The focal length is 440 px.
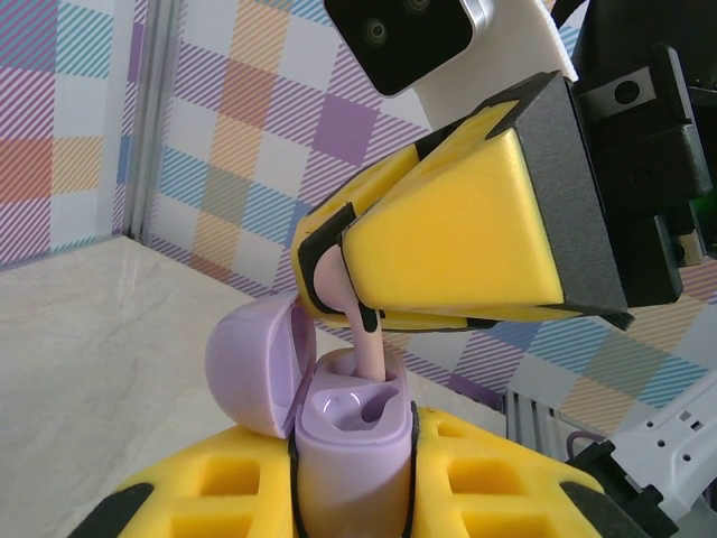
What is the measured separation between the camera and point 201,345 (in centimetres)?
58.0

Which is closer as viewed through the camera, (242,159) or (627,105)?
(627,105)

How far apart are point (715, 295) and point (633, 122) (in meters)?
0.639

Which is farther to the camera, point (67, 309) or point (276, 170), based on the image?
point (276, 170)

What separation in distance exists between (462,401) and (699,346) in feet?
1.129

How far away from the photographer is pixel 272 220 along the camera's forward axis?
76.6 cm

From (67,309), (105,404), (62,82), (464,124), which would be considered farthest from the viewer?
(62,82)

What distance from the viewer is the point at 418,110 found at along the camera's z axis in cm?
64.3

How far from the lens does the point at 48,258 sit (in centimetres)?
65.1

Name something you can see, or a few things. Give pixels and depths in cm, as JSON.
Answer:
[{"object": "purple charging case", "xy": [347, 447], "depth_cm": 6.6}]

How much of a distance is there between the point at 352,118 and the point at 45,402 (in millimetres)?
533

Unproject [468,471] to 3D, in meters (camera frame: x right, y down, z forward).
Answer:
(0.018, 0.031, 0.068)

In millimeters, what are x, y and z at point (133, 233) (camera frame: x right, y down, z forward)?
(-414, -70, 830)

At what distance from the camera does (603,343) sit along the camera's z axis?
25.86 inches

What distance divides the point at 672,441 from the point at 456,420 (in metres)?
0.377

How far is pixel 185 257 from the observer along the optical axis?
2.772 feet

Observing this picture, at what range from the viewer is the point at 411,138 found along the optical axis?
2.154 ft

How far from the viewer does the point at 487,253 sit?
0.081 metres
